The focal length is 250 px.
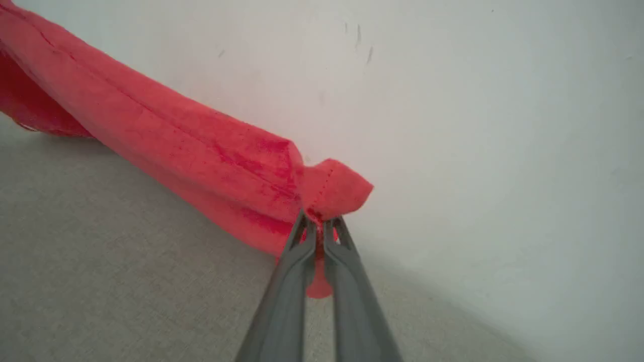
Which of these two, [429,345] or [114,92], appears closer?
[114,92]

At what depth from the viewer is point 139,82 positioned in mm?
151

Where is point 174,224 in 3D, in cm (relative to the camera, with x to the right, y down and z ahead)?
(-15.0, 4.6, 25.1)

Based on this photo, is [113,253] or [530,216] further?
[530,216]

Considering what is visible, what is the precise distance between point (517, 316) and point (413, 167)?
0.29 meters

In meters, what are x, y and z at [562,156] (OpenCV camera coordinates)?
(0.238, -0.023, 0.237)

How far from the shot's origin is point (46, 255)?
0.615 feet

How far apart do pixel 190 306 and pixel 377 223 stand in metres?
0.27

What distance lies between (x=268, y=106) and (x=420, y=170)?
0.22 metres

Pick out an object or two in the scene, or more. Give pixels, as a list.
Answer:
- garment (334, 189)

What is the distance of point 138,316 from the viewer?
0.596 ft

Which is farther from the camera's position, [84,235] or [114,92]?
[84,235]

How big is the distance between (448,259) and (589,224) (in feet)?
0.54

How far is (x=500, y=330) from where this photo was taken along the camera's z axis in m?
0.38

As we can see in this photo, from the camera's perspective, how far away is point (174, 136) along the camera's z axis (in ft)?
0.48

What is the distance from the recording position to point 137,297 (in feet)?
0.62

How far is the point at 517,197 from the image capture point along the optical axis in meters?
0.27

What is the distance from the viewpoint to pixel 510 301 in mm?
352
